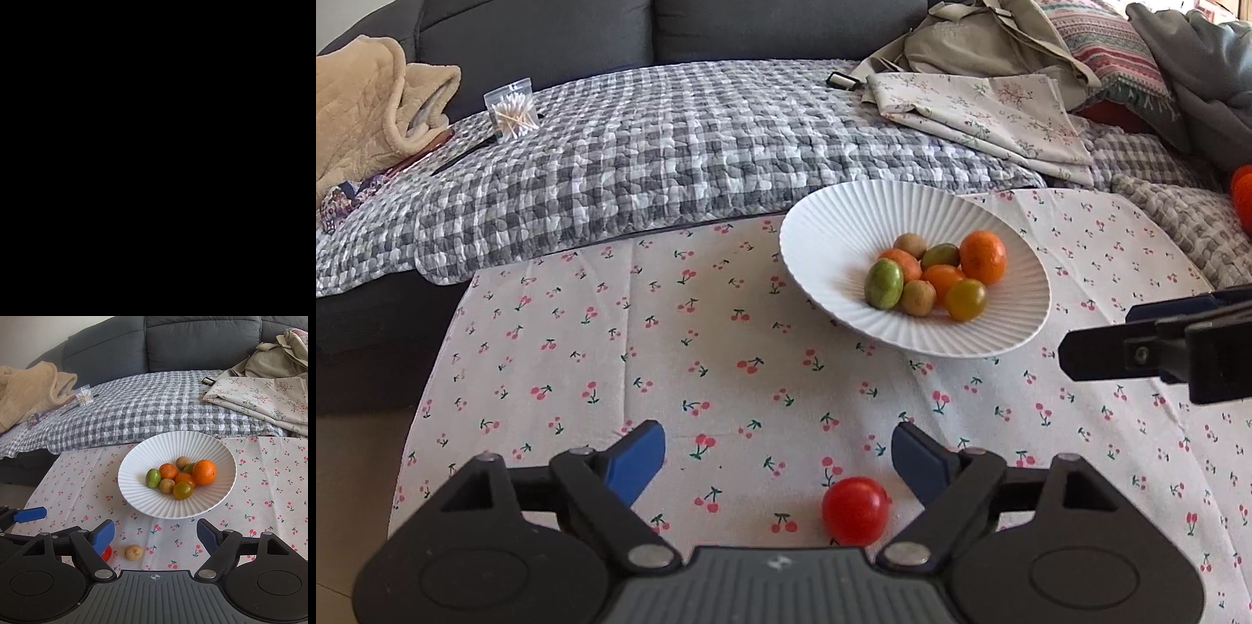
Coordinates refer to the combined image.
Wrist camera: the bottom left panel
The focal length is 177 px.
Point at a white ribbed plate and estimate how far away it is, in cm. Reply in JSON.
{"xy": [203, 444], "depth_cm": 35.7}
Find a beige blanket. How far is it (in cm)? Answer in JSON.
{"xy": [21, 394], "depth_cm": 81.0}
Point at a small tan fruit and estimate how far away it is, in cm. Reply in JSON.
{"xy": [134, 551], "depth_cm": 24.7}
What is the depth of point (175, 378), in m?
0.66
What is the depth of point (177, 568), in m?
0.23
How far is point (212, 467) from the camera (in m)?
0.28
